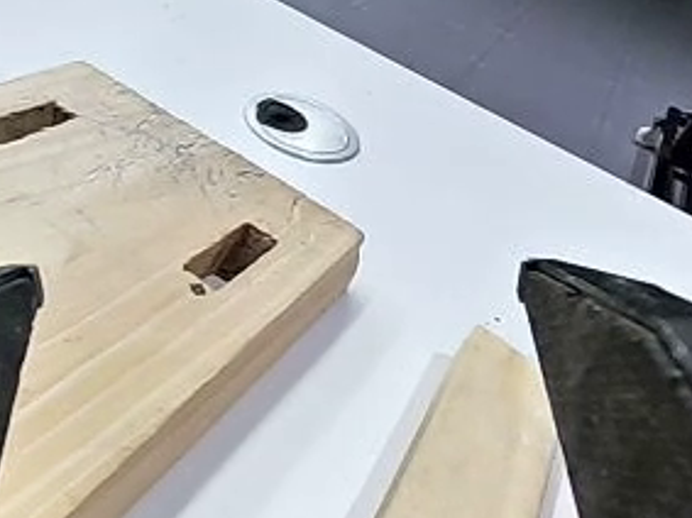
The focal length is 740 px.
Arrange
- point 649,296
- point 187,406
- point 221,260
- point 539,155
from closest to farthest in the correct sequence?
point 649,296
point 187,406
point 221,260
point 539,155

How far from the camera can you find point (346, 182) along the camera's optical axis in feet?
1.11

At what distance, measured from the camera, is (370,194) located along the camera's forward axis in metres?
0.34

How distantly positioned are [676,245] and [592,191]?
1.89 inches

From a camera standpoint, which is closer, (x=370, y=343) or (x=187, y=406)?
(x=187, y=406)

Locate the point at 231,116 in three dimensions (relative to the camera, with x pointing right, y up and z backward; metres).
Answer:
(-0.055, 0.068, -0.349)

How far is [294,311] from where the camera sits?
0.749 ft

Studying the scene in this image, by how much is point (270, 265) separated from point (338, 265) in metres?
0.03

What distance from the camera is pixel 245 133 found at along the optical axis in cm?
34.1

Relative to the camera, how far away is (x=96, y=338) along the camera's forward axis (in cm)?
18.4

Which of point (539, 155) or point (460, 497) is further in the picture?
point (539, 155)

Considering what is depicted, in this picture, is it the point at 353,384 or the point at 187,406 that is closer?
the point at 187,406

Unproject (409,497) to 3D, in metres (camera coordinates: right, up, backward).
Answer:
(0.015, -0.059, -0.189)

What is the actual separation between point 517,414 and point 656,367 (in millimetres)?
157

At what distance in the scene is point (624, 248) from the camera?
38.1 cm

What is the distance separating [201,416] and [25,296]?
110 mm

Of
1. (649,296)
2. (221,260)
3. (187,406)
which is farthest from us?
(221,260)

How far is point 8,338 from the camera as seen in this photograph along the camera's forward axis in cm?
8.7

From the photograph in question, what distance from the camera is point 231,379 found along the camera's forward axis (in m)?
0.20

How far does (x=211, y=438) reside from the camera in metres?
0.21

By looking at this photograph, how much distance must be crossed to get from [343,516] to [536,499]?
5.1 centimetres

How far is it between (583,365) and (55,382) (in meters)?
0.13

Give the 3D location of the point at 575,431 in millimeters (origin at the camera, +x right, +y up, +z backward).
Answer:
(26, -20, -90)
